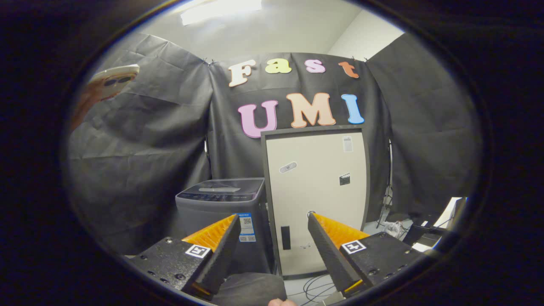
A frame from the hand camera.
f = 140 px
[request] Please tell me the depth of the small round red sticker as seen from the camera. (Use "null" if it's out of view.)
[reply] null
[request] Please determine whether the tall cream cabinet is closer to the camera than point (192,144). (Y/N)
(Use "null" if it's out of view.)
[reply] Y
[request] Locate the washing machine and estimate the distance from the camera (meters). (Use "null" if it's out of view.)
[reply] (221,212), 0.403 m
